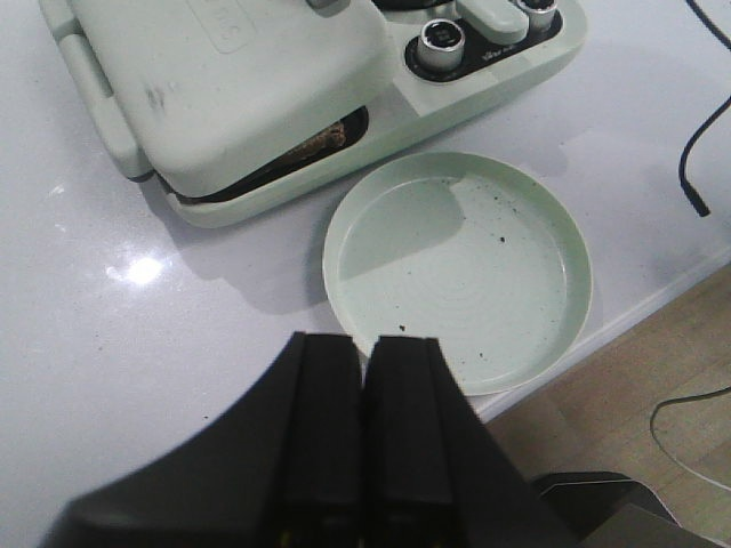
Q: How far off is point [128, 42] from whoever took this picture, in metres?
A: Depth: 0.348 metres.
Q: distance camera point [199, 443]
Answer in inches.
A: Roughly 2.9 inches from the viewpoint.
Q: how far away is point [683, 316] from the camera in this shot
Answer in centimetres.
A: Approximately 125.9 centimetres.
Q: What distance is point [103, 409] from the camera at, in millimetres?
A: It's about 352 millimetres away.
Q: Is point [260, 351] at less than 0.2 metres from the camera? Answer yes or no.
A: No.
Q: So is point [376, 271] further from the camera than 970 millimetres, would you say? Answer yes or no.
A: No.
